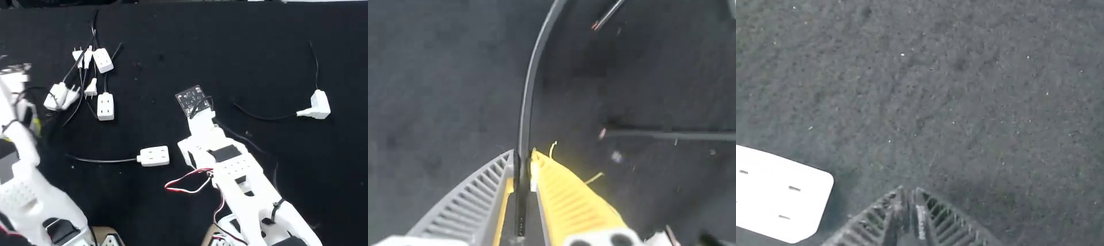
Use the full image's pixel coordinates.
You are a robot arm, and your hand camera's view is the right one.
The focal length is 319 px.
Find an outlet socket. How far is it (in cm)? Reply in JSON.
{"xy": [767, 191], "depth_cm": 12.8}
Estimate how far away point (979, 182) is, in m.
0.146
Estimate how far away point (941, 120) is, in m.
0.147
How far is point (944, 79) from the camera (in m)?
0.148
